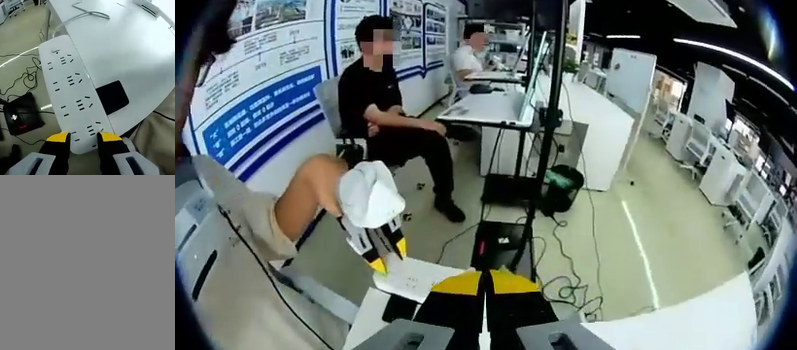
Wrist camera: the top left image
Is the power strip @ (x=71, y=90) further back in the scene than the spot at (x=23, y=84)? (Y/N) N
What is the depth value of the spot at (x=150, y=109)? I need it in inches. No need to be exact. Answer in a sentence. The spot at (x=150, y=109) sits 6 inches from the camera.
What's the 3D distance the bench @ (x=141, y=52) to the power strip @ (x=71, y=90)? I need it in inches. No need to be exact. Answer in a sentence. The bench @ (x=141, y=52) and the power strip @ (x=71, y=90) are 9 inches apart.
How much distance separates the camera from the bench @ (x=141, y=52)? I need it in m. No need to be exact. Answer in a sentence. The range from the camera to the bench @ (x=141, y=52) is 0.22 metres.
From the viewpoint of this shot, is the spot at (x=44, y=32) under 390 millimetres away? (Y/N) N
